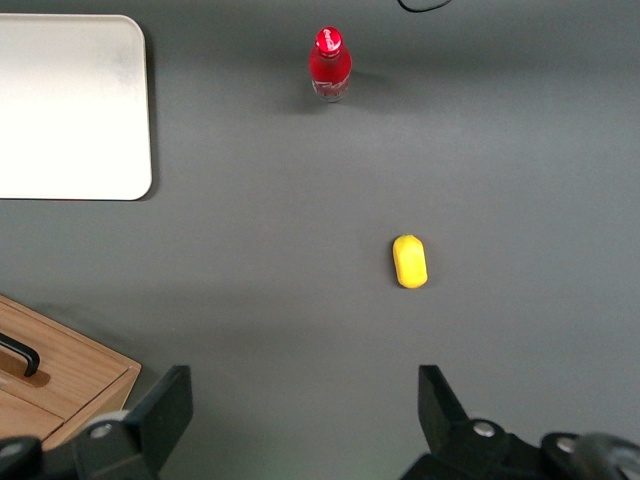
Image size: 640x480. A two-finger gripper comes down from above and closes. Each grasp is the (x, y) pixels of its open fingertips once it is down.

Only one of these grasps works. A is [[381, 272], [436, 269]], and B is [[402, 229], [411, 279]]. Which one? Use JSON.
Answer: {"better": "A", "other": "finger_hits_object"}

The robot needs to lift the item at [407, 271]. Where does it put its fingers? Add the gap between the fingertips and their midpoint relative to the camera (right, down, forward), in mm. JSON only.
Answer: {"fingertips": [[387, 263], [427, 256]], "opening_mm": 63, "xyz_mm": [128, 31, 595]}

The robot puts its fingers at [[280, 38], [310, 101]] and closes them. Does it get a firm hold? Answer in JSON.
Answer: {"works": false, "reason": "misses"}

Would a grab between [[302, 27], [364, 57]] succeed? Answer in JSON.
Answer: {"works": true}

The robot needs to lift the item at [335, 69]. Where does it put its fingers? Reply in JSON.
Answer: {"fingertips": [[304, 58], [354, 56]]}

